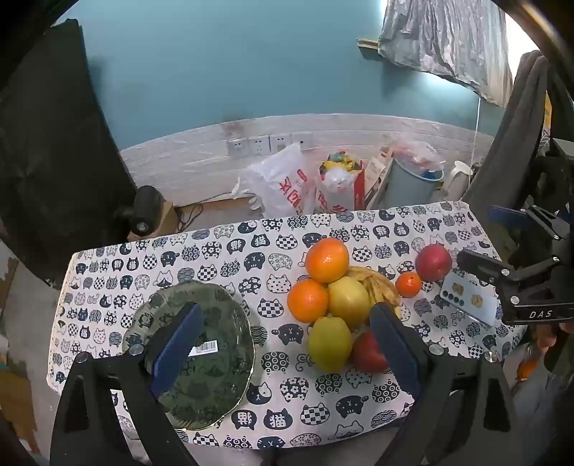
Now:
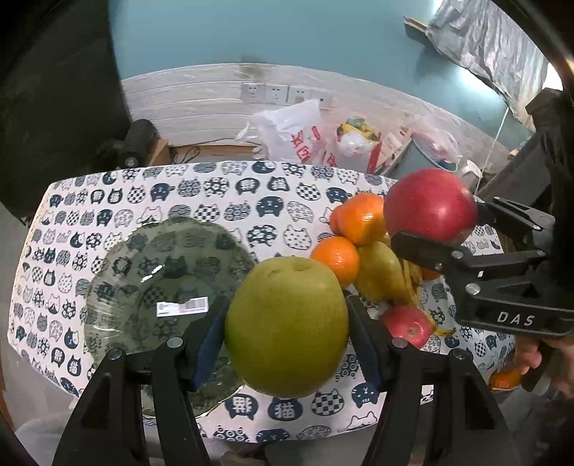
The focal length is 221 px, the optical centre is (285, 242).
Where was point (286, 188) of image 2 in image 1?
[266, 243]
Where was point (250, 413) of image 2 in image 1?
[251, 425]
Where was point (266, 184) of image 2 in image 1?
[250, 242]
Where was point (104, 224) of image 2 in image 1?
[127, 287]
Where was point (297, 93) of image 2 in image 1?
[278, 141]
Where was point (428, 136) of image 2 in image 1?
[408, 151]
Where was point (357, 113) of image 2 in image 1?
[339, 146]
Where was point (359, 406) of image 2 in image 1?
[344, 416]
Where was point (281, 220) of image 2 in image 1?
[264, 271]
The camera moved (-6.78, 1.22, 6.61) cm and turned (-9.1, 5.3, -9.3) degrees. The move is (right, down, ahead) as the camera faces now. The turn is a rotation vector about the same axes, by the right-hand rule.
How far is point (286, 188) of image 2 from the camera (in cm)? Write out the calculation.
Match in image 1: (266, 243)
Lens distortion: small
With the camera's turn undone = (266, 243) rotated by (9.1, -5.3, 9.3) degrees = (248, 203)
Disparity in x = 248 - 286 = -38 px
Pixels from centre = 248 - 285 = -37 px
Depth = (focal length · move right - pixels from centre · move ahead) / disparity = (221 · (-6.78) - (-37) · 6.61) / (-38) = (-1498.38 - (-244.57)) / (-38) = -1253.81 / (-38) = 33.0 cm
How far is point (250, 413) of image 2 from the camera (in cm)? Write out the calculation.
Match in image 1: (251, 425)
Lens distortion: too large to triangulate
Depth ≈ 18.7 cm
